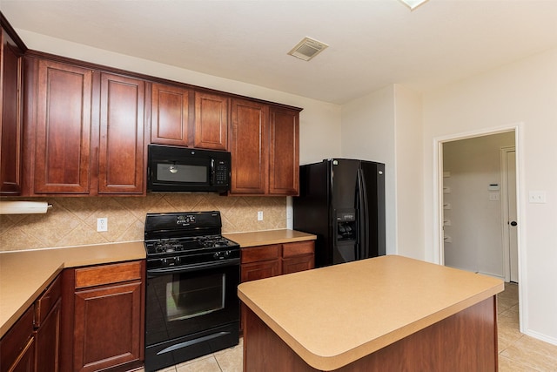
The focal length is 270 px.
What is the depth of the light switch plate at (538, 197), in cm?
251.6
